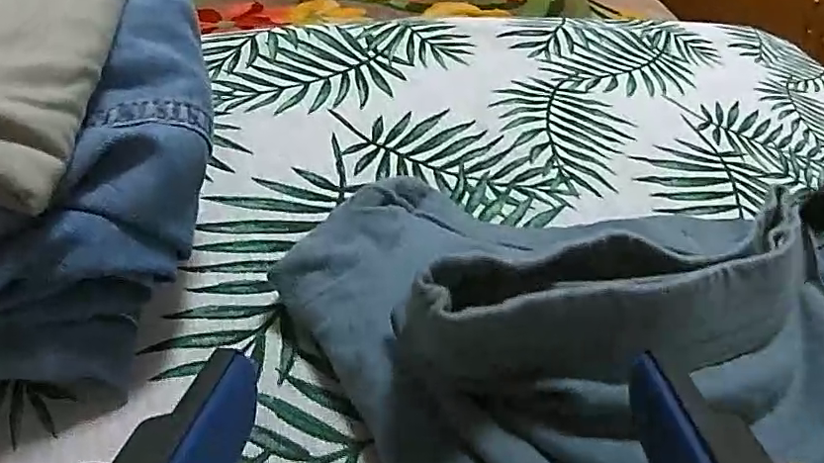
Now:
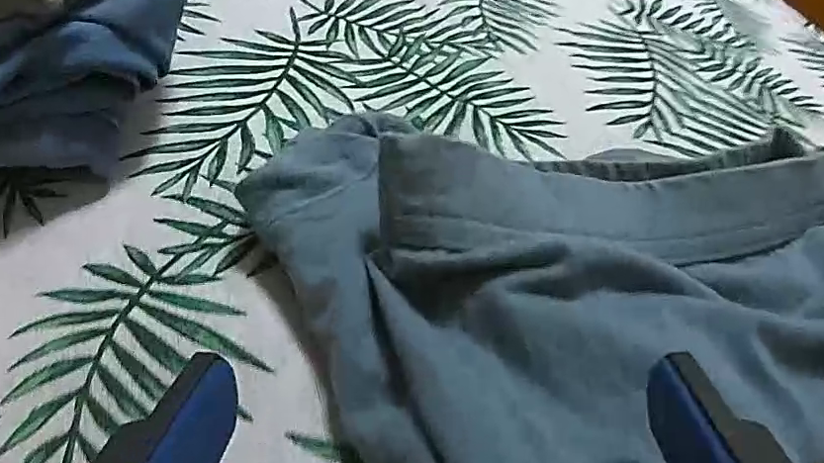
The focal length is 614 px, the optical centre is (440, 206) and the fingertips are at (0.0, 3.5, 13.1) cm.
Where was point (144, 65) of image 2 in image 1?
[158, 262]
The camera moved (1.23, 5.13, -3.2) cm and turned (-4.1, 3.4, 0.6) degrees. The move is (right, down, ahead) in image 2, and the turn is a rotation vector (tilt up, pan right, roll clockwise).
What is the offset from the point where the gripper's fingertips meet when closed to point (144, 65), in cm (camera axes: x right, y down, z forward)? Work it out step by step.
In image 1: (158, 262)
Lens distortion: too large to triangulate
Estimated depth: about 18.1 cm
Right of the camera: about -9.7 cm
Down from the camera: about -4.6 cm
From the fingertips = (right, down, depth) - fingertips = (-9.7, -4.6, 18.1) - (0.0, 3.5, 13.1) = (-9.7, -8.1, 5.0) cm
If I closed now, would that point be between the fingertips? no
